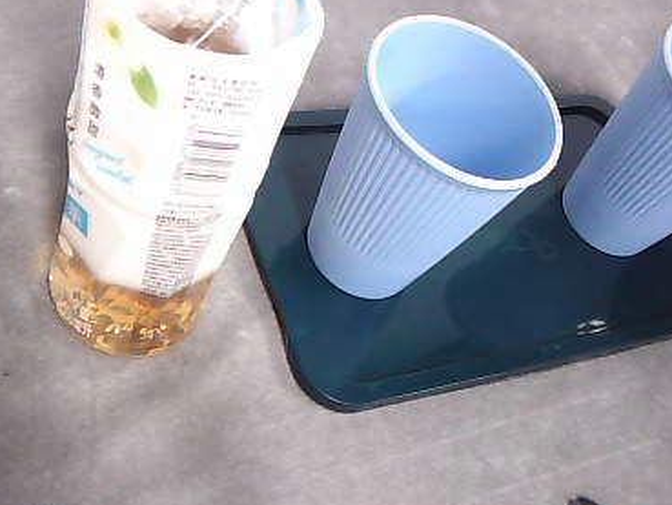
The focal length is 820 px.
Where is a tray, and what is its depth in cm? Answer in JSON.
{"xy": [525, 299], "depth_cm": 41.4}
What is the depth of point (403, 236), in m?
0.332
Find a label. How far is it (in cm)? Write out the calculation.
Position in the image: (173, 123)
Endpoints: (71, 102), (265, 166)
Span in pixels = √((265 - 71)² + (166 - 102)²) = 204 px
Real span ≈ 5.8 cm
Depth = focal length · real span / span in pixels = 820 · 5.8 / 204 = 23.3 cm
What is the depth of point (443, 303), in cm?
39.7
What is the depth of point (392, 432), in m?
0.362
